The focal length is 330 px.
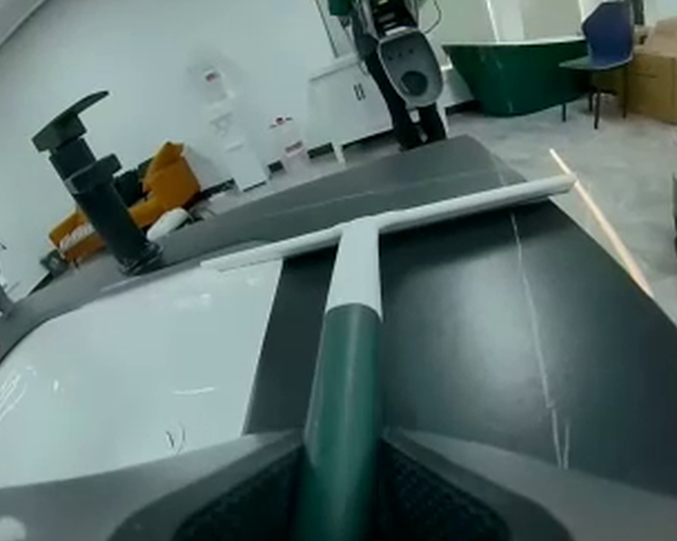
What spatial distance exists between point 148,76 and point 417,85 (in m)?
2.576

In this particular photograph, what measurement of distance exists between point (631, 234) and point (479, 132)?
5.224 ft

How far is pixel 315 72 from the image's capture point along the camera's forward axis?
2.363m

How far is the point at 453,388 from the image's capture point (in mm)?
124

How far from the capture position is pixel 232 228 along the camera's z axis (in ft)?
1.127

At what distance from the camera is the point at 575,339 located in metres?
0.117

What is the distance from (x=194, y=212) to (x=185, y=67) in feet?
4.532

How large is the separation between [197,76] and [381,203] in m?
3.321

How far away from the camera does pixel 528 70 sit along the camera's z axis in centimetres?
215.8

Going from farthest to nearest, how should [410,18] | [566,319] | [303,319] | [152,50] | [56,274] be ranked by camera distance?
[56,274]
[152,50]
[410,18]
[303,319]
[566,319]

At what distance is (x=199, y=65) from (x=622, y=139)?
3397mm

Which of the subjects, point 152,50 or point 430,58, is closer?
point 430,58

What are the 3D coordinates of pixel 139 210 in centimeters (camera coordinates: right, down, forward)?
(-186.9, -55.7, 286.5)

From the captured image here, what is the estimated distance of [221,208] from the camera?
296.9 cm

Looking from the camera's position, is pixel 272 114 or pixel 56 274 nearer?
pixel 272 114

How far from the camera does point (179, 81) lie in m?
2.752

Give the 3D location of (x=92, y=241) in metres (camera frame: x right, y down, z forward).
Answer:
(-2.626, -0.299, 3.128)

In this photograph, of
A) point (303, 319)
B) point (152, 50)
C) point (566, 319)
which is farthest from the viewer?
point (152, 50)

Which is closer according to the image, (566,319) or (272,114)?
(566,319)

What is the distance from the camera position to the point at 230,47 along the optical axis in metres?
2.615

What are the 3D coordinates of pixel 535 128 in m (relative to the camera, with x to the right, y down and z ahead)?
(1.428, -1.031, 2.111)

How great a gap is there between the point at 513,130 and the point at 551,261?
8.434 feet

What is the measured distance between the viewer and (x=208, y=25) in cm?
248.5
